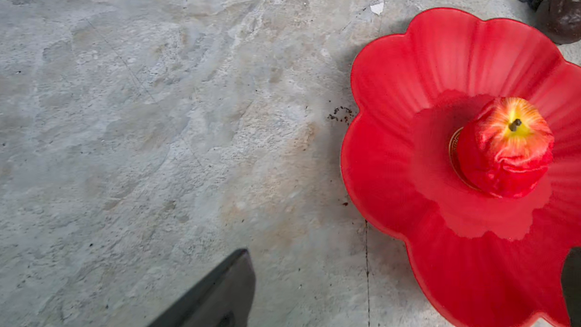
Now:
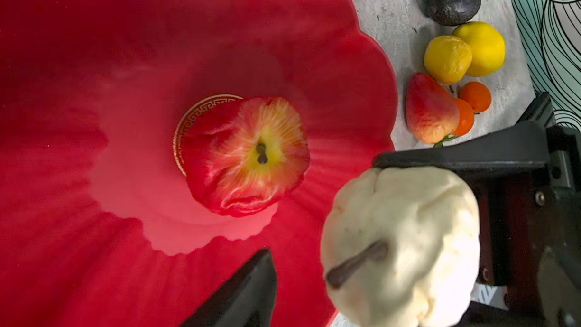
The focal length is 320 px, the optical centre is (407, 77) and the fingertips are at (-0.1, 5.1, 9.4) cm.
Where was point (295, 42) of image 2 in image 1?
[518, 83]
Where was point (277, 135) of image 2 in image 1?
[523, 114]
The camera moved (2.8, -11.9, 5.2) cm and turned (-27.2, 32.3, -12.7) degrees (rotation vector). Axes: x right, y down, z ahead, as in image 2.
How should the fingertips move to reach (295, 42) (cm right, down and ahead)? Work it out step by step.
Same point in image 1: (518, 83)
Lens distortion: small
With the camera's turn undone = (518, 83) rotated by (27.2, -32.3, 12.7) degrees = (346, -75)
Shift in y = -75 − 42 = -117 px
Pixels from centre = -75 − 77 = -152 px
Depth = (focal length × move down − pixels from centre × move ahead) ÷ shift = (320 × (-11.9) − (-152) × 5.2) ÷ (-117) = (-3808 − (-790.4)) ÷ (-117) = -3017.6 ÷ (-117) = 25.8 cm
Right of the camera ≈ -9.0 cm
Down from the camera ≈ -2.6 cm
Offset = (right, down, depth) − fingertips = (-9.0, -2.6, 25.8) − (-0.1, 5.1, 9.4) = (-8.9, -7.7, 16.4) cm
Between the fingers? no
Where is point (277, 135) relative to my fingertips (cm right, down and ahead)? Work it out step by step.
Same point in image 1: (523, 114)
Lens distortion: small
With the camera's turn undone = (523, 114) rotated by (27.2, -32.3, 12.7) degrees = (343, -40)
Shift in y = -40 − 135 = -175 px
Pixels from centre = -40 − 77 = -117 px
Depth = (focal length × move down − pixels from centre × move ahead) ÷ shift = (320 × (-11.9) − (-117) × 5.2) ÷ (-175) = (-3808 − (-608.4)) ÷ (-175) = -3199.6 ÷ (-175) = 18.3 cm
Right of the camera ≈ -7.5 cm
Down from the camera ≈ 3.1 cm
Offset = (right, down, depth) − fingertips = (-7.5, 3.1, 18.3) − (-0.1, 5.1, 9.4) = (-7.4, -2.0, 8.9) cm
Between the fingers? no
